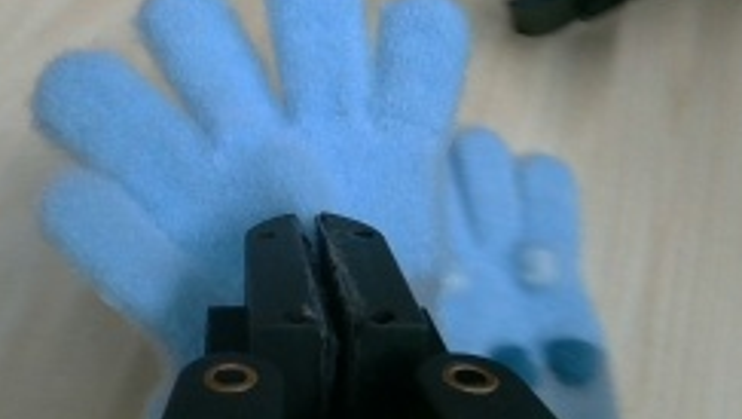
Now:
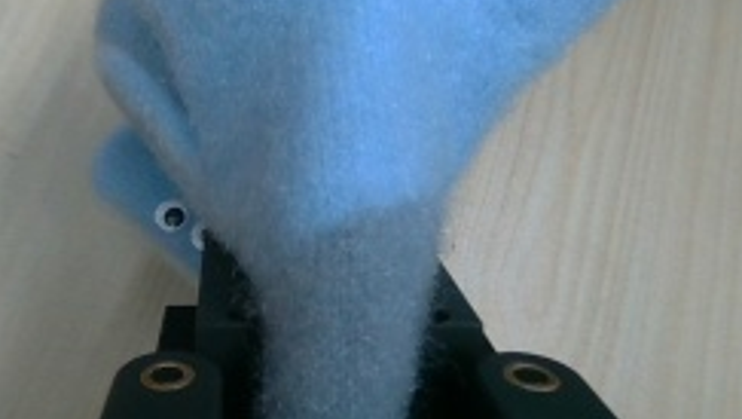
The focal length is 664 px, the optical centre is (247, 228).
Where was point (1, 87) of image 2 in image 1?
hidden
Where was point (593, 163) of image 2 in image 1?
[675, 264]
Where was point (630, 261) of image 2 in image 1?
[711, 358]
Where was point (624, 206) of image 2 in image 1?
[704, 305]
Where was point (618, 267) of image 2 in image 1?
[701, 364]
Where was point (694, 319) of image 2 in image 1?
out of view
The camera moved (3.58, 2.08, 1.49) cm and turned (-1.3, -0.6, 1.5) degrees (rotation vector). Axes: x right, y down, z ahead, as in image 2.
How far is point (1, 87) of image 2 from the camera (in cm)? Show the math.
Match in image 1: hidden, so can't triangulate
Estimated depth ≈ 15.7 cm
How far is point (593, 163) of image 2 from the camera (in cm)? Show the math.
Match in image 1: (675, 264)
Lens distortion: small
Without the rotation = (675, 264) rotated by (1.3, 0.6, -1.5) degrees = (685, 238)
Parallax in x = 685 - 593 = 92 px
Pixels from centre = 685 - 247 = 438 px
Depth = (focal length * move right - pixels from centre * move ahead) / parallax = (664 * 3.58 - 438 * 1.49) / 92 = (2377.12 - 652.62) / 92 = 1724.5 / 92 = 18.7 cm
